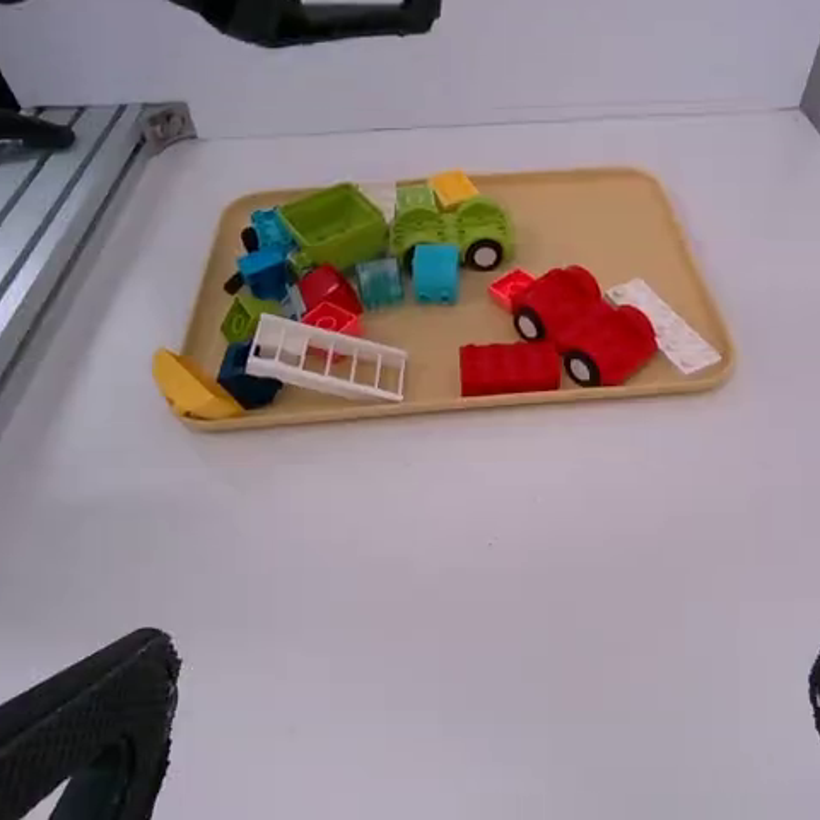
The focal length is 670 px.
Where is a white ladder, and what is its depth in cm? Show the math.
Location: (325, 357)
Opposite edges: (252, 342), (403, 380)
Span in the image = sqrt((403 - 252)**2 + (380 - 342)**2) = 156 px
Real span ~ 9.8 cm
Distance = focal length * real span / span in the image = 670 * 9.8 / 156 = 42.1 cm
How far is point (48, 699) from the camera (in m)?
0.071
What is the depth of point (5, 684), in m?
0.330
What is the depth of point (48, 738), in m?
0.069
